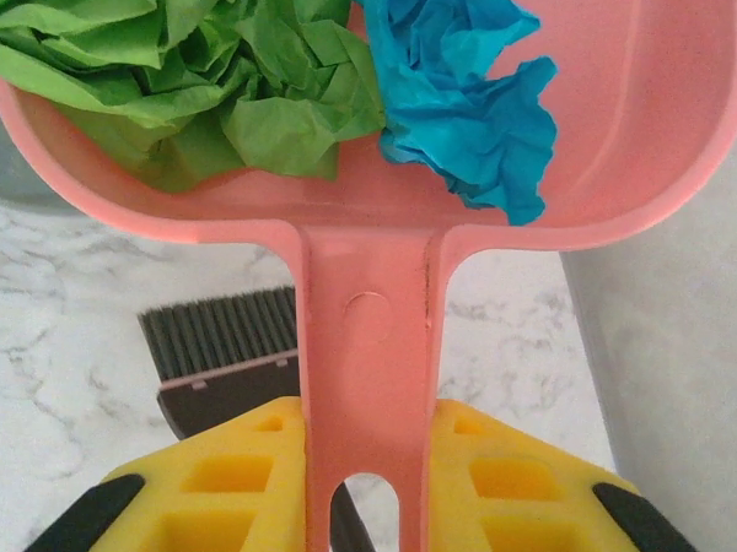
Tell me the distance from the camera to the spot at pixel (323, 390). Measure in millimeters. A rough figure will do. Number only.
85
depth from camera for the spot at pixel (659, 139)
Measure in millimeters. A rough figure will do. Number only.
100
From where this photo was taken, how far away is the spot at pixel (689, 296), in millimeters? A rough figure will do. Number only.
528
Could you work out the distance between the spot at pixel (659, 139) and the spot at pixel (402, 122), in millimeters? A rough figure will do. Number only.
54
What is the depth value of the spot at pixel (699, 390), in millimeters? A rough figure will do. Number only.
528
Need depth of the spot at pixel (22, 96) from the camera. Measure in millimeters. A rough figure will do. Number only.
84
